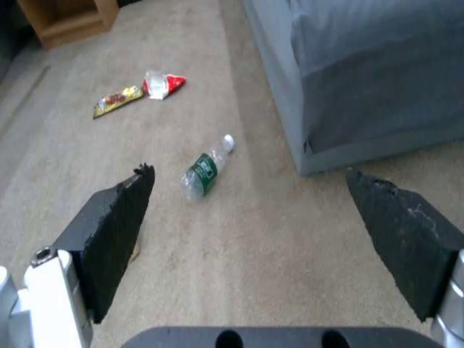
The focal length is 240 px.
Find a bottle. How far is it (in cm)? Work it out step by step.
Location: (205, 169)
Endpoints: (198, 158), (219, 173)
Apparent span = √((219 − 198)² + (173 − 158)²) = 26 px
Actual span ≈ 6.1 cm
Depth = focal length × actual span / apparent span = 240 × 6.1 / 26 = 56.3 cm
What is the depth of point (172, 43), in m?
1.146
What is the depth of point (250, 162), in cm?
64.0
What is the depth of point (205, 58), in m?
1.005
